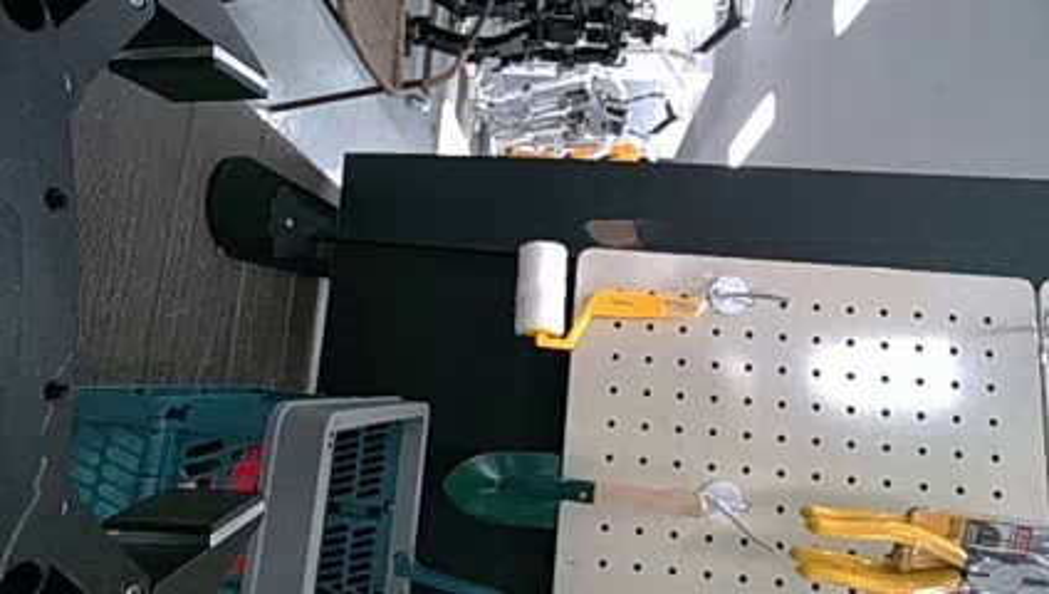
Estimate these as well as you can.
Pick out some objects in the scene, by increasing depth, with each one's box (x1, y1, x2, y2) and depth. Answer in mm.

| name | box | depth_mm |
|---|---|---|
| teal plastic crate | [69, 386, 304, 520] | 261 |
| yellow handled pliers | [792, 507, 967, 594] | 345 |
| gray plastic crate | [245, 398, 428, 594] | 441 |
| green garden trowel | [443, 453, 710, 530] | 442 |
| white hook | [700, 480, 777, 552] | 450 |
| yellow paint roller | [515, 240, 705, 349] | 455 |
| white pegboard | [554, 250, 1047, 594] | 457 |
| white hook | [705, 277, 789, 314] | 461 |

